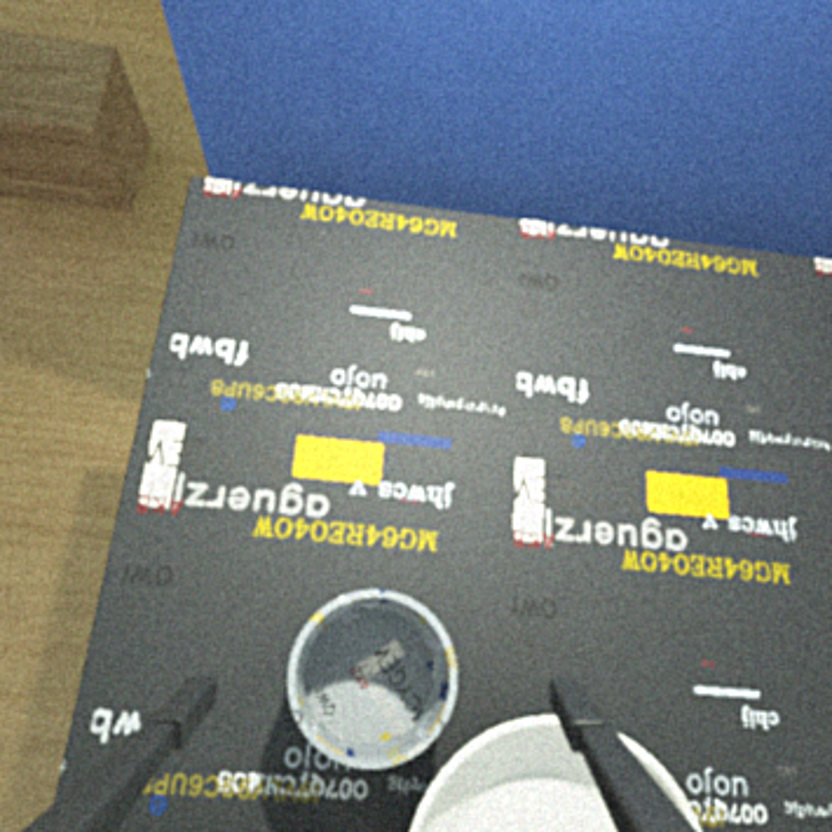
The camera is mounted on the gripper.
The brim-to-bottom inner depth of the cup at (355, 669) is 58 mm.
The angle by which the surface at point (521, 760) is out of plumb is 56 deg.
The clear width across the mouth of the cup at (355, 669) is 81 mm.
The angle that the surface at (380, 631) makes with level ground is 0 deg.
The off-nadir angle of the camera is 23 deg.
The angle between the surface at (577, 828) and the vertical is 90 deg.
